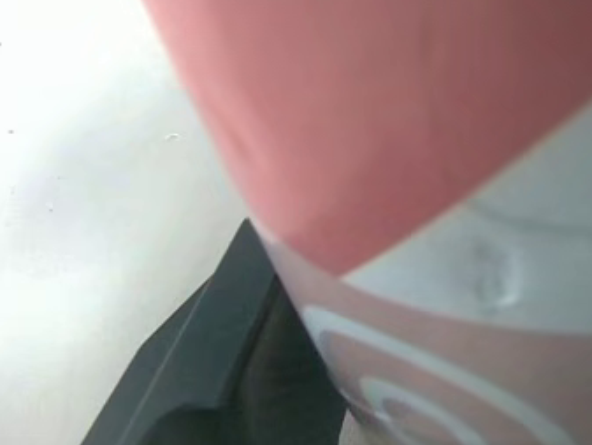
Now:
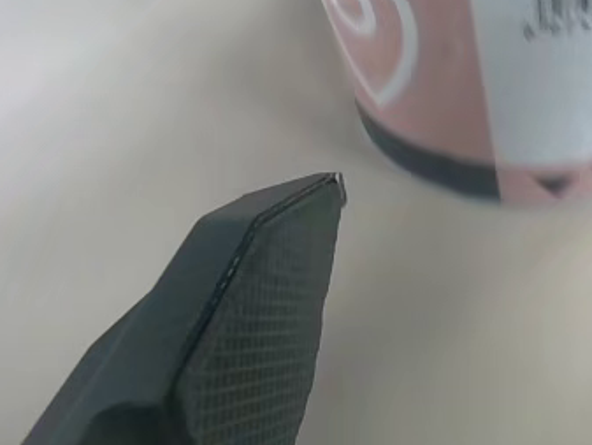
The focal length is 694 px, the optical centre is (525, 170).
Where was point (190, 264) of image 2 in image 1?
on the gripper
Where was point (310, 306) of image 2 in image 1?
on the gripper
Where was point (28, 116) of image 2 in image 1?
out of view
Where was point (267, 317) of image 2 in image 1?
on the gripper
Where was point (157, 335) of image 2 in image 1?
on the gripper
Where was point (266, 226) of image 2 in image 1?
on the gripper
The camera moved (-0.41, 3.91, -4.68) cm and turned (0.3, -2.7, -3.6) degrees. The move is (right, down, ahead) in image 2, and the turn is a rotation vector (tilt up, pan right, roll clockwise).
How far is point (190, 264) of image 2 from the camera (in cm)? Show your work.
Match in image 1: it moves with the camera, so can't triangulate
Depth by eye ≈ 6.7 cm
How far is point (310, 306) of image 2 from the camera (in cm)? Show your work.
Match in image 1: it moves with the camera, so can't triangulate
Depth by eye ≈ 8.7 cm
